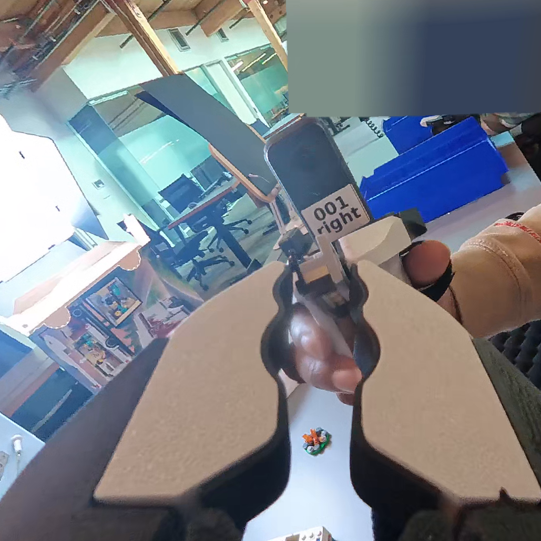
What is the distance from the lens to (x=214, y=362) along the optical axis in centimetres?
8.9

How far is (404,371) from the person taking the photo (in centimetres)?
8.2

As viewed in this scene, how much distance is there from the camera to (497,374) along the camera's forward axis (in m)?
0.079

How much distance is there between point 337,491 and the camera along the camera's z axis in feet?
1.312

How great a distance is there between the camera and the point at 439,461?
63 mm

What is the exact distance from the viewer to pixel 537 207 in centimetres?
33.3

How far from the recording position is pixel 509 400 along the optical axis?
2.88 inches

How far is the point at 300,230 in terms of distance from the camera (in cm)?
125.6

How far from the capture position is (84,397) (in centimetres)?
229.2
